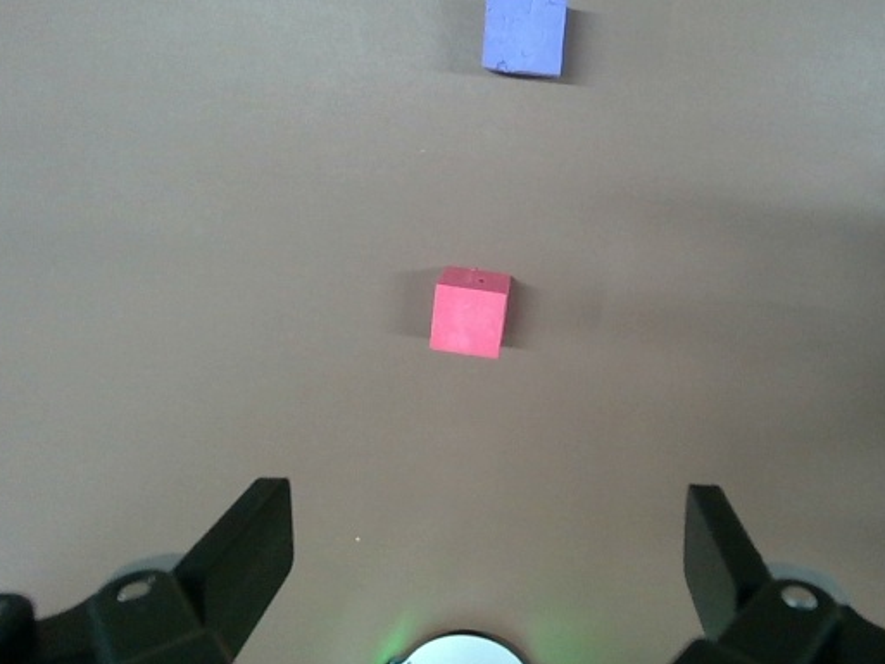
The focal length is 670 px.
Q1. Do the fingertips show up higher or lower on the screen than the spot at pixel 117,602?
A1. Higher.

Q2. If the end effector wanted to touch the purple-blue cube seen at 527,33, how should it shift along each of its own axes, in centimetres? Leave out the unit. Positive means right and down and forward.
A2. [+0.6, -21.2, +36.7]

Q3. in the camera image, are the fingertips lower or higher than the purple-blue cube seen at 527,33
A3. Lower.

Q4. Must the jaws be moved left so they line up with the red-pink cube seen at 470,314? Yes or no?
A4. Yes.

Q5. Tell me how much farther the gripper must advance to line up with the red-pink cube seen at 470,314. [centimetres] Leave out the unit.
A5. 40.4

